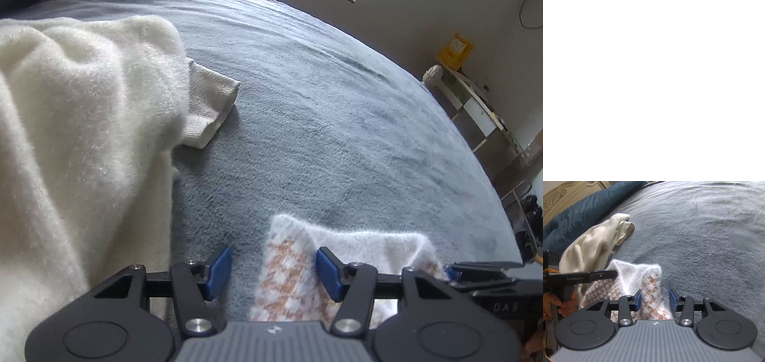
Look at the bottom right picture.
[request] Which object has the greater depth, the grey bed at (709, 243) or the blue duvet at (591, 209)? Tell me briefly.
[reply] The farther one is the blue duvet.
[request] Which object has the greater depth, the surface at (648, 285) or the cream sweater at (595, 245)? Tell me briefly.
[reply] The farther one is the cream sweater at (595, 245).
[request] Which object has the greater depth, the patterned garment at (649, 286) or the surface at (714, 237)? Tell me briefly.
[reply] The farther one is the surface at (714, 237).
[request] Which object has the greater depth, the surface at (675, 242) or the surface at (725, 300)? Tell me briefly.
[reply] The farther one is the surface at (675, 242).
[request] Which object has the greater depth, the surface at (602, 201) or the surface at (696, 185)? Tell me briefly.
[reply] The farther one is the surface at (602, 201).
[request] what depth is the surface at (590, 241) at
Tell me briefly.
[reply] Depth: 28.5 cm.
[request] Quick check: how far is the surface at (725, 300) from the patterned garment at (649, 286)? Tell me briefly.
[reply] It comes to 10.6 cm.
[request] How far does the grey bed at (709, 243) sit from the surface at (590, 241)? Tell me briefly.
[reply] It comes to 33.9 cm.
